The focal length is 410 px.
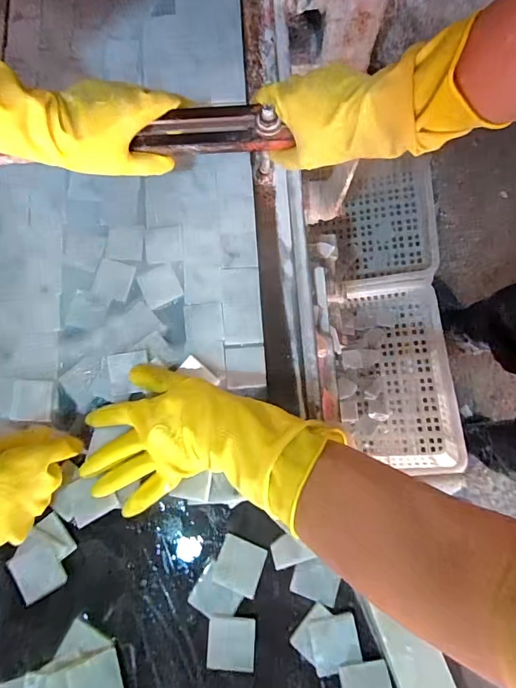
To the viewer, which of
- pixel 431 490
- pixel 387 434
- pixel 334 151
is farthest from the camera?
pixel 387 434

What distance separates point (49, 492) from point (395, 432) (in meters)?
0.84

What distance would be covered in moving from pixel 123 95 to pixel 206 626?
563 millimetres

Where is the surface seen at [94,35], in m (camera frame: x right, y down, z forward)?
(-0.243, -0.460, 0.556)

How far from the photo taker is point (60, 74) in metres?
0.55

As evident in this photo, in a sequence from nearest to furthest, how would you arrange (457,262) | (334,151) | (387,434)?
1. (334,151)
2. (387,434)
3. (457,262)

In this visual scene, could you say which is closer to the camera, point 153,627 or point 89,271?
point 153,627

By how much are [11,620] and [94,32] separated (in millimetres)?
763

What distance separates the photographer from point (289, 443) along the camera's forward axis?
0.37 metres

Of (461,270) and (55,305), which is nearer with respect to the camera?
(55,305)

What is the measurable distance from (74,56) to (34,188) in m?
0.22

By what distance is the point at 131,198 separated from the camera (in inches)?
20.69

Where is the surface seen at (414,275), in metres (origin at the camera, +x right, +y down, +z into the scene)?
(0.366, -0.168, 0.965)

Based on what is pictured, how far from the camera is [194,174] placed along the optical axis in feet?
1.75

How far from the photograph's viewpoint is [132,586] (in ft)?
1.57

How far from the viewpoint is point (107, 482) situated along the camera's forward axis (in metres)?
0.47

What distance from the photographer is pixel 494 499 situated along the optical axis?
117.5 cm

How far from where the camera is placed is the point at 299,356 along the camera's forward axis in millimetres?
526

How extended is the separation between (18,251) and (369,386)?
86.1 centimetres

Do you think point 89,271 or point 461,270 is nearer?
point 89,271

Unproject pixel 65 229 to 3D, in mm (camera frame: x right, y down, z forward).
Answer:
(-256, -154, 521)

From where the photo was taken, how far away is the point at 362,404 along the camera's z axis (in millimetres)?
1087

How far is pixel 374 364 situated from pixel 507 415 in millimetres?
413
